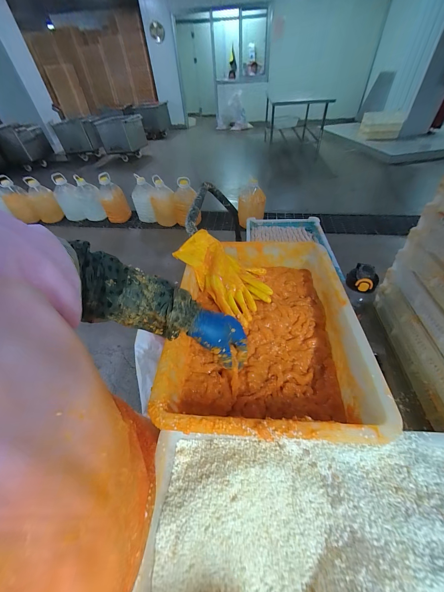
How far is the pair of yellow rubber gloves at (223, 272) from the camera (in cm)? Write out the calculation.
Edges: (197, 231), (270, 303)
Physical size ≈ 28.8 cm
Size in the image = √((270 - 197)² + (303 - 231)²) = 103 px
Focal length ≈ 230 px
Distance = focal length × physical size / size in the image = 230 × 28.8 / 103 = 64.3 cm
